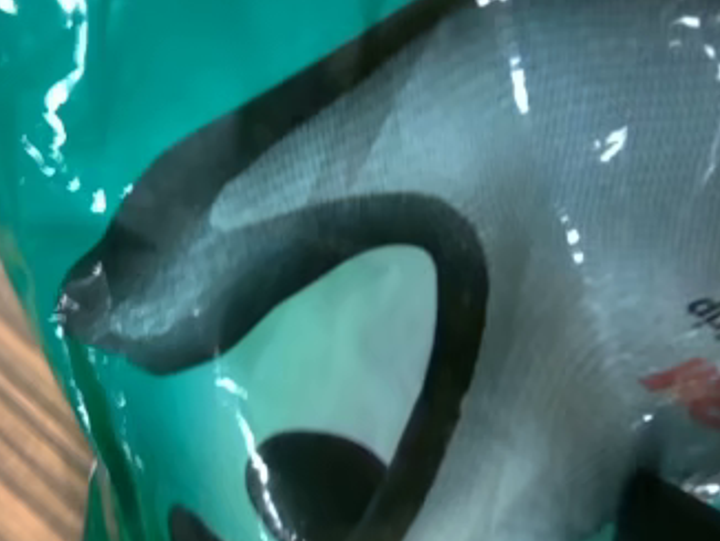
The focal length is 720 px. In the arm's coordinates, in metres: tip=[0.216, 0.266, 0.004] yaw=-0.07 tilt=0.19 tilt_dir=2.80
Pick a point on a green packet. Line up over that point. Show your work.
Green packet: pixel (628, 292)
Spot straight below the gripper: (297, 427)
Gap right in the picture: about 0.038 m
Gap up in the picture: about 0.036 m
Picture right, in the arm's axes = (cos(yaw), sin(yaw)) = (cos(-0.07), sin(-0.07)) = (0.998, -0.070)
Picture up, in the arm's axes = (-sin(yaw), cos(yaw)) = (0.070, 0.998)
Move = gap right * picture right + gap up * picture up = 0.038 * (0.998, -0.070) + 0.036 * (0.070, 0.998) = (0.040, 0.033) m
Target = tip + move = (0.216, 0.266) + (0.040, 0.033) = (0.256, 0.299) m
Distance to move = sqrt(0.040^2 + 0.033^2) = 0.052 m
Already lined up (within 0.02 m)? 0.052 >= 0.02, so no
